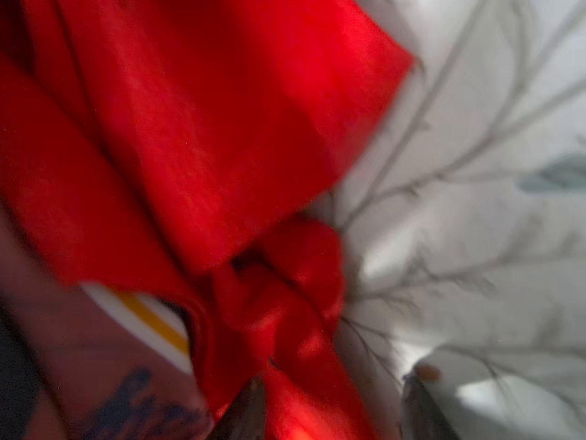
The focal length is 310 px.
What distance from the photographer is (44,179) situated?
73mm

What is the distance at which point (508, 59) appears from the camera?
5.7cm

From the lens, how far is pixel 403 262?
83mm

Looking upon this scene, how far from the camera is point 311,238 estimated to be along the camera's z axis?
94 millimetres

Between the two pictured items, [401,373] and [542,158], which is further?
[401,373]

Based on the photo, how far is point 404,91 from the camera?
0.07 metres

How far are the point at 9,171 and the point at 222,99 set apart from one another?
0.04 meters

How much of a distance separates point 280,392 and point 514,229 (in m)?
0.08

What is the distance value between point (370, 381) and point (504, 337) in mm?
47

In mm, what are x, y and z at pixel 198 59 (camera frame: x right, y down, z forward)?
(-22, -36, 77)

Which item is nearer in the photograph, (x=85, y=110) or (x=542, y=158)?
(x=542, y=158)

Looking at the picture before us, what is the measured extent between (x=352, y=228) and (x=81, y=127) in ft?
0.24

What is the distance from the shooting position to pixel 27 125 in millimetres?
75

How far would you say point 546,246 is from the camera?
0.06 m

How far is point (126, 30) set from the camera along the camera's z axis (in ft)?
0.24

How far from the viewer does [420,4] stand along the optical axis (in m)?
0.07

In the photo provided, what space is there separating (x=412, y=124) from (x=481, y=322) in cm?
4.9

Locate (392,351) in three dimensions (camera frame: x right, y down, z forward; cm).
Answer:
(3.1, 3.8, 9.2)

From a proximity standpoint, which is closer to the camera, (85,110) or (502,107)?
(502,107)

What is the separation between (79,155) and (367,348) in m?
0.09

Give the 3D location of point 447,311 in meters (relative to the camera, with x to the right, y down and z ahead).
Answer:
(0.041, 0.023, 0.077)
